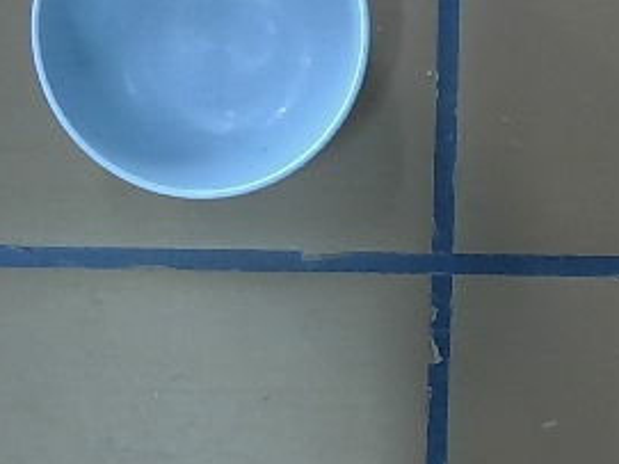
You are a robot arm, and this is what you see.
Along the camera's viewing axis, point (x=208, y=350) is 49 centimetres out.
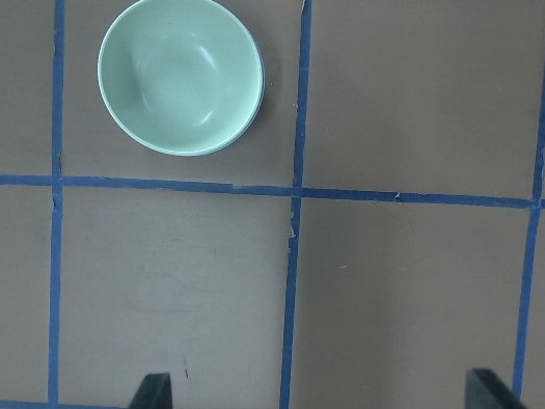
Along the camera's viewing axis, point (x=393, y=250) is 49 centimetres out.
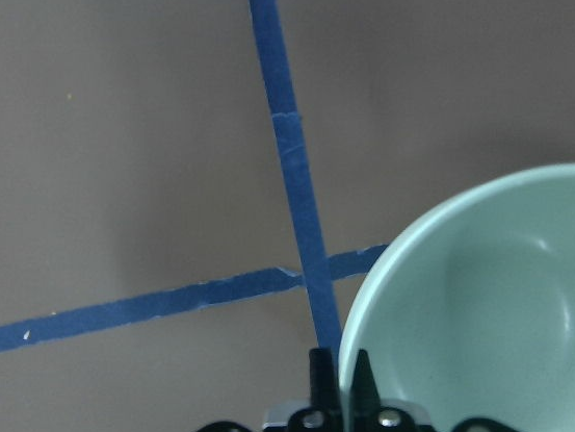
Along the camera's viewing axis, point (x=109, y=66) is 17 centimetres out.
